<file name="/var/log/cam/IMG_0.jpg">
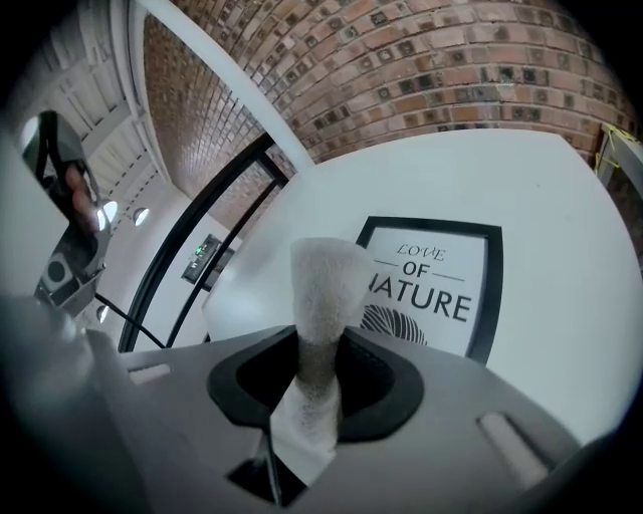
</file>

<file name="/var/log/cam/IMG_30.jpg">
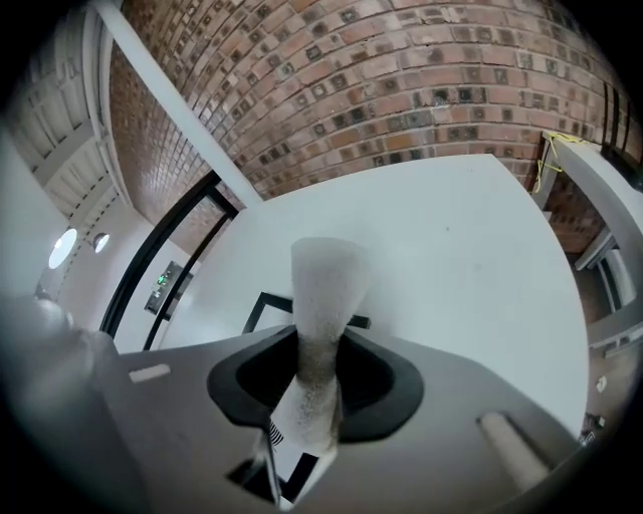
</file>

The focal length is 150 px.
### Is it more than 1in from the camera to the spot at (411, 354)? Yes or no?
Yes.

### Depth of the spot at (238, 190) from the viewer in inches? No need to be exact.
24in.

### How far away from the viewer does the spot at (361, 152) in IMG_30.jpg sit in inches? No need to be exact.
21in.

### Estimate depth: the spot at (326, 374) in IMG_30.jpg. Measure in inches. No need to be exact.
3in.

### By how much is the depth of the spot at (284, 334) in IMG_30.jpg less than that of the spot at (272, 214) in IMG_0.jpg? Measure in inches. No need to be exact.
15in.

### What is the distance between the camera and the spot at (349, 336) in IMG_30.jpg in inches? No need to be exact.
3in.

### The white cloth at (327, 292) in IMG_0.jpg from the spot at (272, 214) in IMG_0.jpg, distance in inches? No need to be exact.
17in.

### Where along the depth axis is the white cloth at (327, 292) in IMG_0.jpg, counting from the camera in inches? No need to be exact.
4in.

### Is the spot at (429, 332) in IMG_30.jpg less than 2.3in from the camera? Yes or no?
No.

